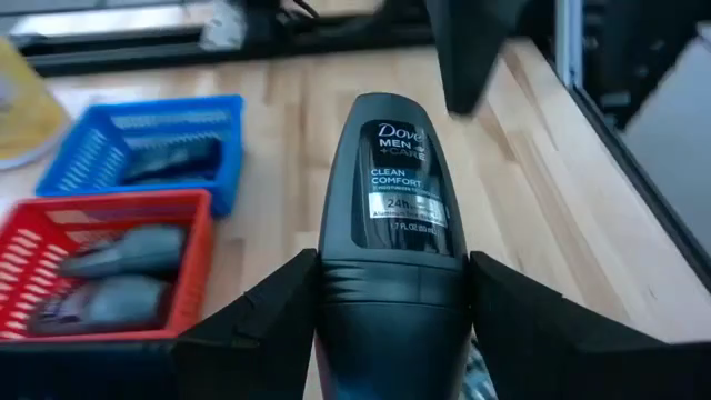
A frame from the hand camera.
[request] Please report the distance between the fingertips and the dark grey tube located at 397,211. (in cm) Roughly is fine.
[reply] ~2 cm
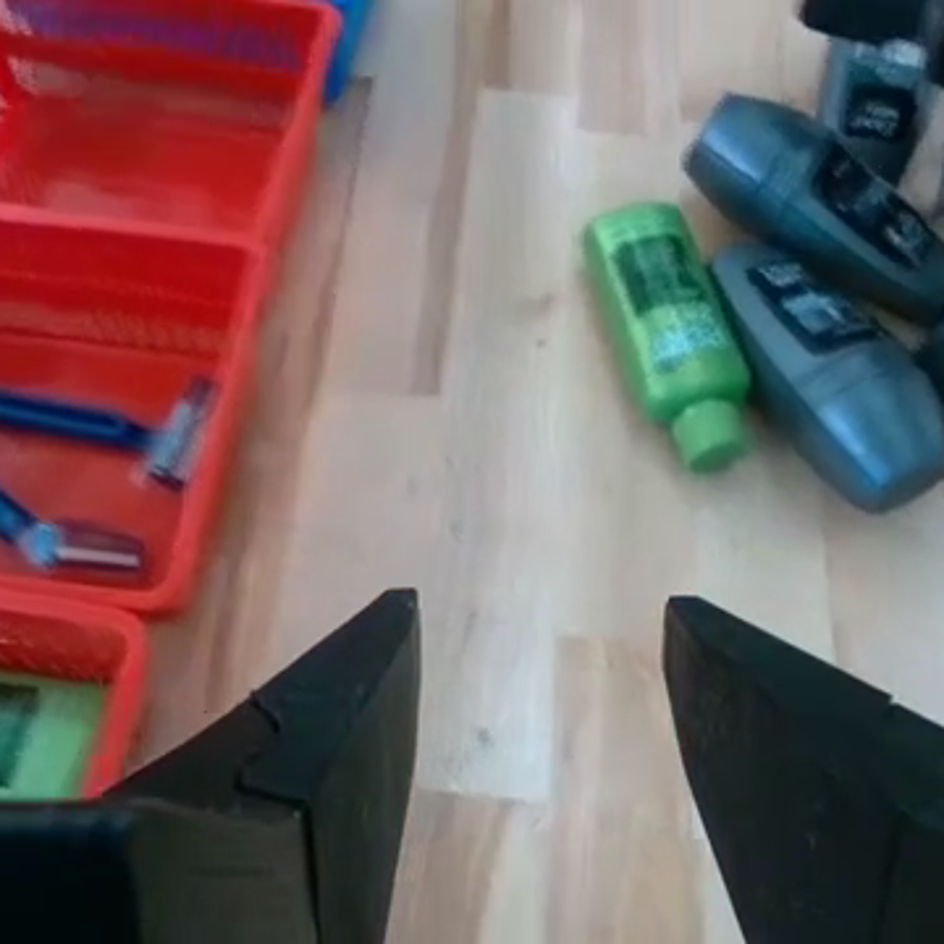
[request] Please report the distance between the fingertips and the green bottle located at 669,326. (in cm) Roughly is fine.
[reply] ~19 cm
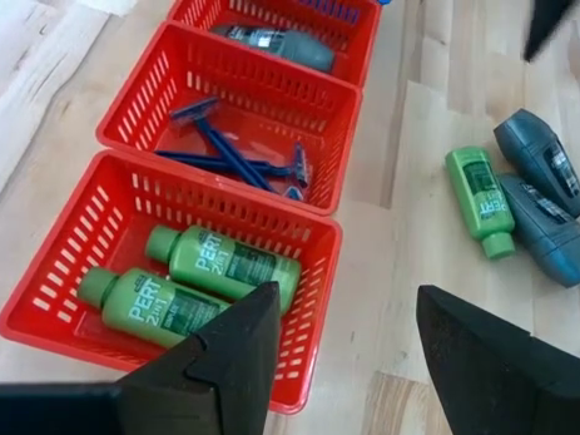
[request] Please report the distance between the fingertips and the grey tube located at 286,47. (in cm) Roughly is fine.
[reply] ~26 cm
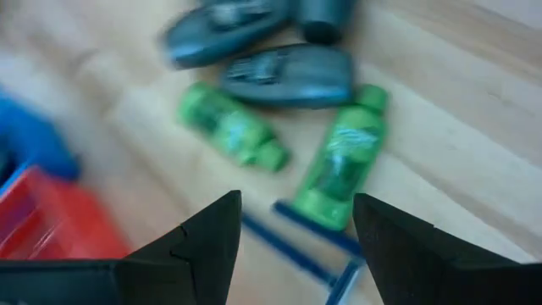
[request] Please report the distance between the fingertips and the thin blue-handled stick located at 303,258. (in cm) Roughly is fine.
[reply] ~10 cm
